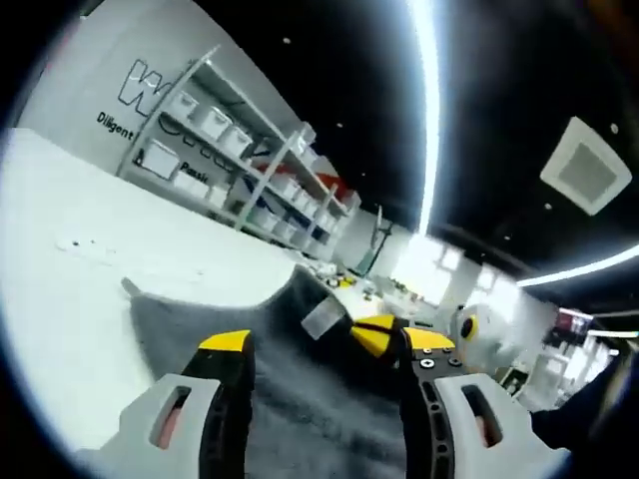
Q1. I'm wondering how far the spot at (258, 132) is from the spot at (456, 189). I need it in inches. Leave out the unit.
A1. 134.7

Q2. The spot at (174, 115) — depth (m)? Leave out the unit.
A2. 1.259

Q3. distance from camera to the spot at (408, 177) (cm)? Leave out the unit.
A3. 365.3

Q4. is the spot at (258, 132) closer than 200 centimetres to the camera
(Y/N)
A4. N

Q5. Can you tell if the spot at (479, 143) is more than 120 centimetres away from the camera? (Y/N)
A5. Y

